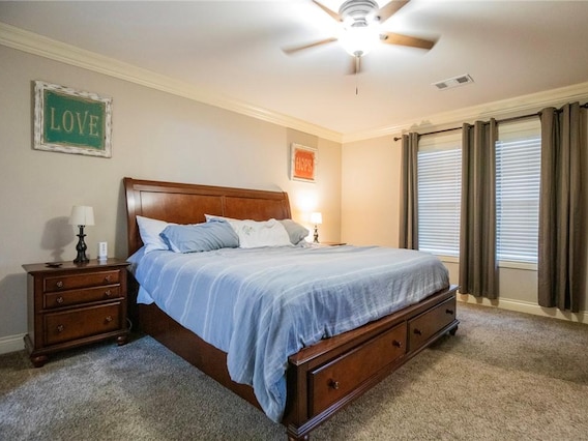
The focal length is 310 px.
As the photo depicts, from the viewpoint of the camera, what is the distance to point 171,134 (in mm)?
3385

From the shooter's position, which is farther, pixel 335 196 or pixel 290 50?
pixel 335 196

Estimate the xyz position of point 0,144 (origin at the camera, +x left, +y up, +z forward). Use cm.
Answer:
(223, 58, 246)

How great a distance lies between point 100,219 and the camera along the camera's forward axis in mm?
2947

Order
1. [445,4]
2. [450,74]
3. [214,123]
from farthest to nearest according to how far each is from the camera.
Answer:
1. [214,123]
2. [450,74]
3. [445,4]

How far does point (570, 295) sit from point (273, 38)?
3840 mm

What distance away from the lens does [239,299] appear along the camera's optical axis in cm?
161

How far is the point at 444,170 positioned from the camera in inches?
167

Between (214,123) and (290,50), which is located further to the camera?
(214,123)

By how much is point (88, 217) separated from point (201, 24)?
1.74 metres

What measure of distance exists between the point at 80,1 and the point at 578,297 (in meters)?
5.05

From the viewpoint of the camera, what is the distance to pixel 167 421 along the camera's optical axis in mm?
1658

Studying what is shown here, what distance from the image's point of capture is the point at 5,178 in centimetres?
248

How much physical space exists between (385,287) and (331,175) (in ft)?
11.3

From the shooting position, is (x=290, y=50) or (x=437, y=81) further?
(x=437, y=81)

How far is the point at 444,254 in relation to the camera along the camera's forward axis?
13.9ft

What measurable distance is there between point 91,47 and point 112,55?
166 mm

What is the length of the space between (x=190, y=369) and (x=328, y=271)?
125 cm

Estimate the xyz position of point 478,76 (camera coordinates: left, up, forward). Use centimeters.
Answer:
(-185, 144, 306)

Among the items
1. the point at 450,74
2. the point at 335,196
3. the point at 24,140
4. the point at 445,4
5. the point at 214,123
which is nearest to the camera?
the point at 445,4

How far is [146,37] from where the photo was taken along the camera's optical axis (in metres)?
2.53

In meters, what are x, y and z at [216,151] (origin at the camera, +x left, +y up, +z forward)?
(0.92, 0.82, 3.77)

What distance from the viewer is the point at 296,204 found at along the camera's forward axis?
472 centimetres
